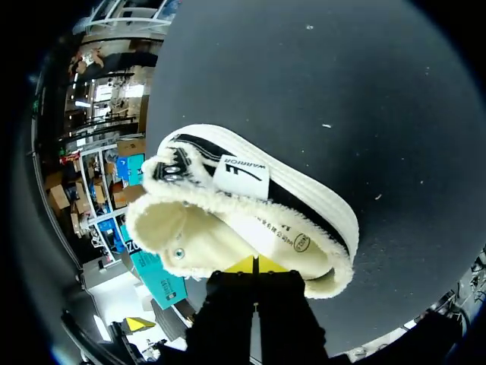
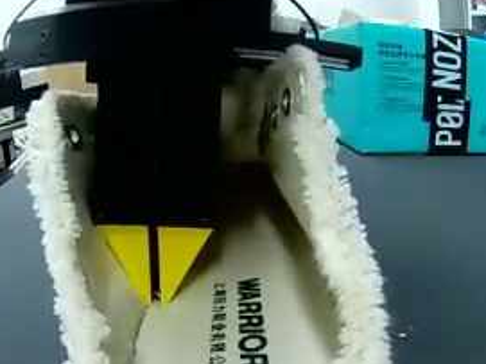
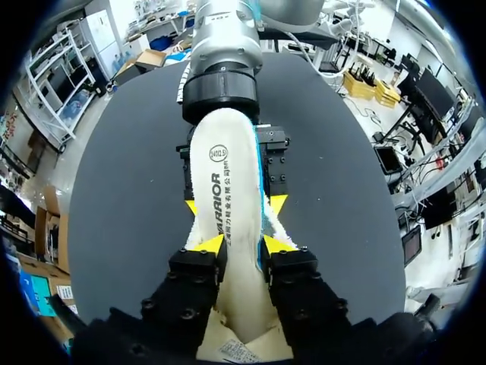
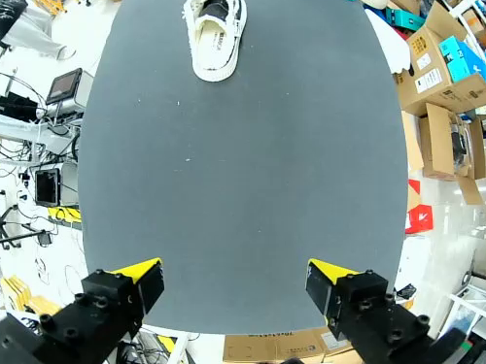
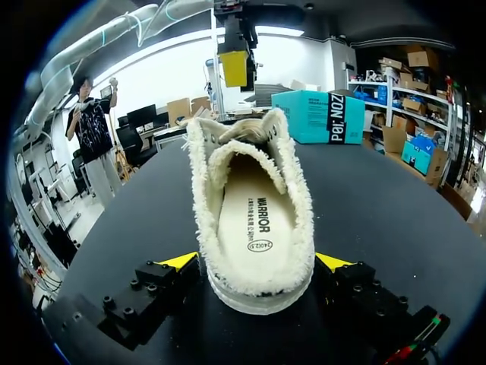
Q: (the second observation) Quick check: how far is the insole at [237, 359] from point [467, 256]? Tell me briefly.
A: Around 15.8 cm.
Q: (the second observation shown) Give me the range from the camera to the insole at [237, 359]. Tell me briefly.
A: 9.8 cm or so.
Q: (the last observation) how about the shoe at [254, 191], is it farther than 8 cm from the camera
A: yes
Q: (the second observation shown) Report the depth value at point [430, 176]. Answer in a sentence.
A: I'd say 32.8 cm.
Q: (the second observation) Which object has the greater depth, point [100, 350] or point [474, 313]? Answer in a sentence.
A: The more distant is point [474, 313].
